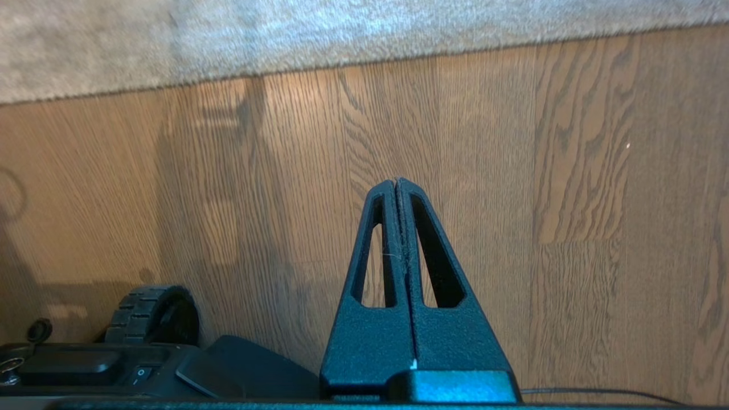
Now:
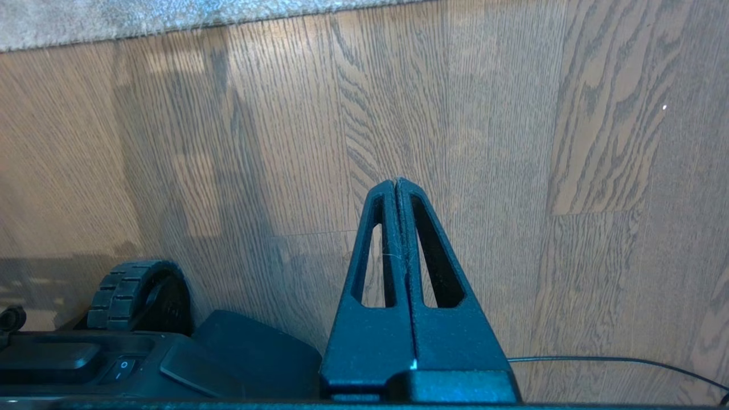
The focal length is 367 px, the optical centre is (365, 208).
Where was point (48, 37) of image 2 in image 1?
[100, 86]
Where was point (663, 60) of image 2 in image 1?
[622, 106]
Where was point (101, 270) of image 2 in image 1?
[117, 296]
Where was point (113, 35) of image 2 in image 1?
[155, 85]
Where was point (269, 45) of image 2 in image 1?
[285, 93]
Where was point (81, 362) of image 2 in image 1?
[103, 366]
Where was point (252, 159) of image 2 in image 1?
[266, 191]
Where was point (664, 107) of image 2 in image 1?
[628, 145]
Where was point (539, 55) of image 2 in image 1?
[515, 102]
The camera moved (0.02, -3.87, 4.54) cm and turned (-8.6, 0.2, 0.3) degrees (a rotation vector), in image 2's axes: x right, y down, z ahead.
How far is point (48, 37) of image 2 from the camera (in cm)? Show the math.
Match in image 1: (100, 86)
Lens distortion: small
Without the rotation = (100, 86) rotated by (8.6, -0.2, -0.3) degrees = (80, 22)
Disparity in x = 80 - 48 = 32 px
Pixels from centre = 80 - 365 = -285 px
Depth = (focal length · move right - pixels from centre · move ahead) / disparity = (367 · 0.02 - (-285) · 4.54) / 32 = (7.34 - (-1293.9)) / 32 = 1301.24 / 32 = 40.7 cm
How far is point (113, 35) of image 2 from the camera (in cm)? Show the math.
Match in image 1: (155, 85)
Lens distortion: small
Without the rotation = (155, 85) rotated by (8.6, -0.2, -0.3) degrees = (139, 21)
Disparity in x = 139 - 113 = 26 px
Pixels from centre = 139 - 365 = -226 px
Depth = (focal length · move right - pixels from centre · move ahead) / disparity = (367 · 0.02 - (-226) · 4.54) / 26 = (7.34 - (-1026.04)) / 26 = 1033.38 / 26 = 39.7 cm
